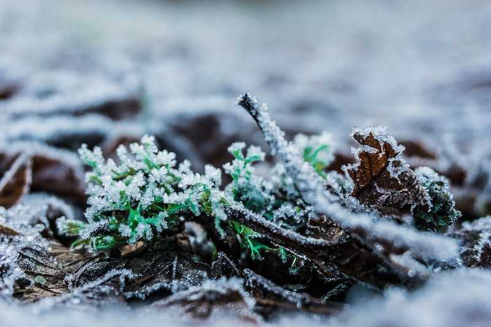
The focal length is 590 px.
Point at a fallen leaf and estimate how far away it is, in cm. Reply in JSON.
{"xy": [384, 175], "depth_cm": 14.3}
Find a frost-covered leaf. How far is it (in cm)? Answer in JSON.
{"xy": [213, 300], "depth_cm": 12.9}
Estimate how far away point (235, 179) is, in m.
0.151
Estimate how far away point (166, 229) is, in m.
0.144
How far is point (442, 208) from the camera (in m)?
0.140
